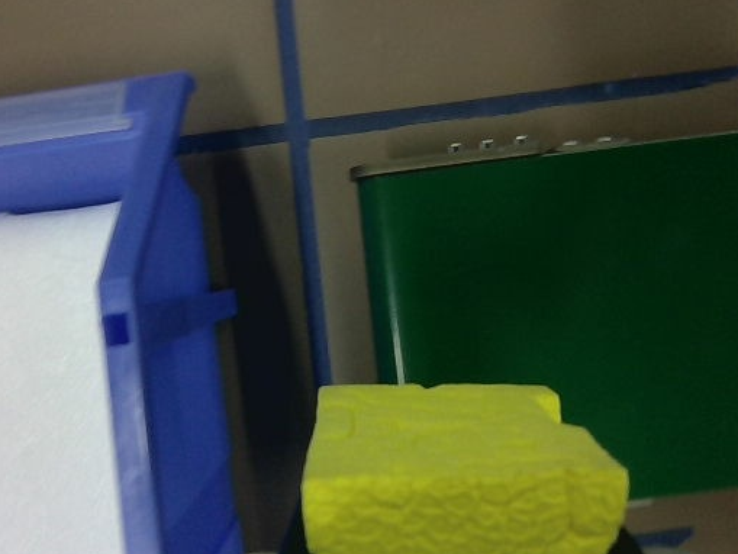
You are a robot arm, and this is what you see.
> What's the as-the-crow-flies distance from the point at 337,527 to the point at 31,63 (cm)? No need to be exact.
34 centimetres.
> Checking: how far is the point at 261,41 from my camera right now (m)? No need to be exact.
0.36 metres.
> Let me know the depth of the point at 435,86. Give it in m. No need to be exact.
0.36 metres.
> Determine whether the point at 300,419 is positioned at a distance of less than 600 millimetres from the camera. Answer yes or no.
Yes.
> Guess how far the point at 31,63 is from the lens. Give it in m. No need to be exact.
0.36 metres.
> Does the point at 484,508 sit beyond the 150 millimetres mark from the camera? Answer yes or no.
No.
